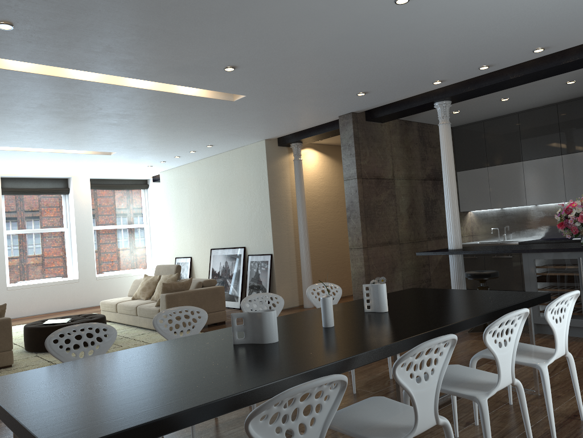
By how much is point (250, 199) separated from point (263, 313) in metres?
6.68

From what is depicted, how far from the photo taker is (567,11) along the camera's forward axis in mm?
4290

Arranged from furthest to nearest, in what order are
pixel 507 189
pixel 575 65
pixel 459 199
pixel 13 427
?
pixel 459 199 > pixel 507 189 > pixel 575 65 > pixel 13 427

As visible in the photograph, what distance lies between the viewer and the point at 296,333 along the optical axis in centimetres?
286

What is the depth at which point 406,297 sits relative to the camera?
397 centimetres

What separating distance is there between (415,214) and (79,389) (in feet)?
22.2

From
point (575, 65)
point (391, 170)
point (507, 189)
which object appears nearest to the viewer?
point (575, 65)

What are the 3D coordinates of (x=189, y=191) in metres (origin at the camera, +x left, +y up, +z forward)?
(2.20, 0.60, 10.89)

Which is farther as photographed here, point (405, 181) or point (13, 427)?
point (405, 181)

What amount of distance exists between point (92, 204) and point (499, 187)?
9046 mm

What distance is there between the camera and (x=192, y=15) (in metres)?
3.81

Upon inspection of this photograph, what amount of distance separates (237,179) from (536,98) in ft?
16.9

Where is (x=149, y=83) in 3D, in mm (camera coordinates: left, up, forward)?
(1559, 1484, 5542)

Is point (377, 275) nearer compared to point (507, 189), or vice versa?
point (377, 275)

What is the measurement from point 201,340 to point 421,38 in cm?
339

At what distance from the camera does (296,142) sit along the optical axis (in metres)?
8.87

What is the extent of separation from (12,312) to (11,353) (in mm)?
5354

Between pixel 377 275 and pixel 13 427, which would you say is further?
pixel 377 275

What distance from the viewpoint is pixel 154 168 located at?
11218 mm

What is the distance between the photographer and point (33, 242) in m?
11.2

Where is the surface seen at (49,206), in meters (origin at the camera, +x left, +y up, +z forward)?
(5.51, 0.29, 11.50)

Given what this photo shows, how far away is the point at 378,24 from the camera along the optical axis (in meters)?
4.26

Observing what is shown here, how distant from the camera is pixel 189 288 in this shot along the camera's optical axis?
307 inches
